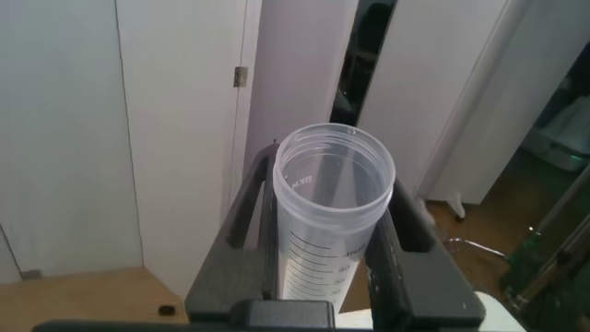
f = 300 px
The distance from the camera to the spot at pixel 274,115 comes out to 0.90 metres.
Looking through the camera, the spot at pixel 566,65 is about 1.49 metres away.
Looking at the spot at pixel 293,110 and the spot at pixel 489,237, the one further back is the spot at pixel 489,237.
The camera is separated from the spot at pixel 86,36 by 0.74 metres.
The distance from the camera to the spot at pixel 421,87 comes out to 1.21 metres.
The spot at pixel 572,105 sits 2.85 metres from the camera.
